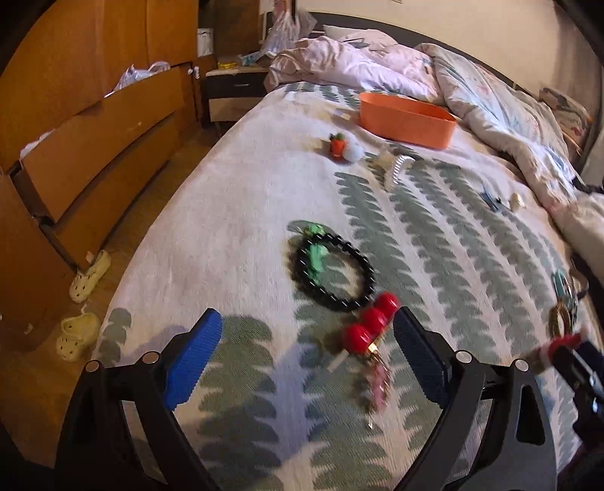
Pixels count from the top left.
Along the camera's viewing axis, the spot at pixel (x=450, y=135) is 14in out.
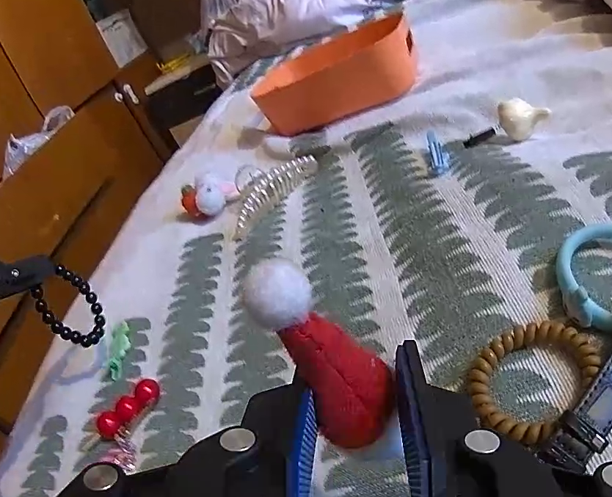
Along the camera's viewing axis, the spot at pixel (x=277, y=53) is 38in out.
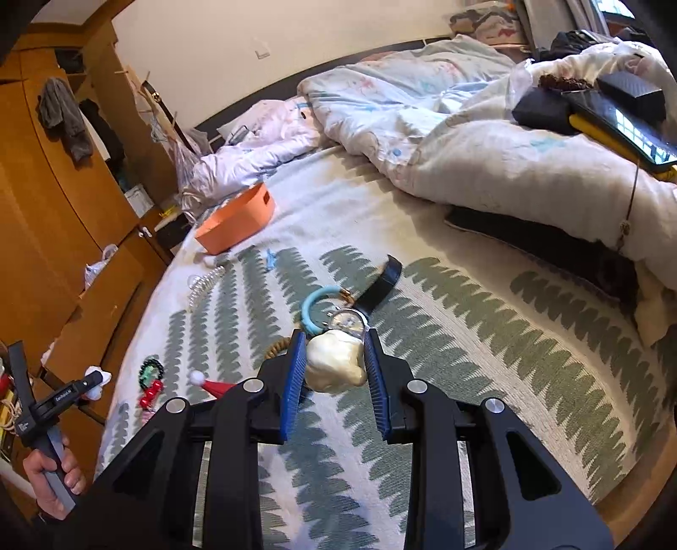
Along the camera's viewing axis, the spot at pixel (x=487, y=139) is 9in out.
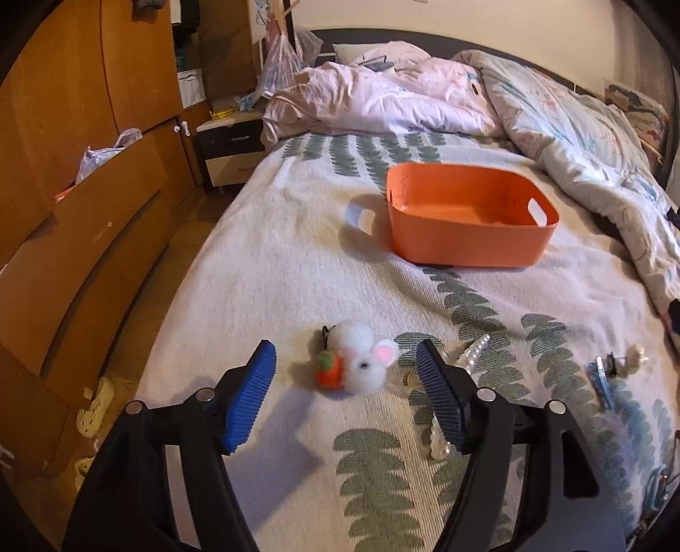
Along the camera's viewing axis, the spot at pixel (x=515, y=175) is 11in out.
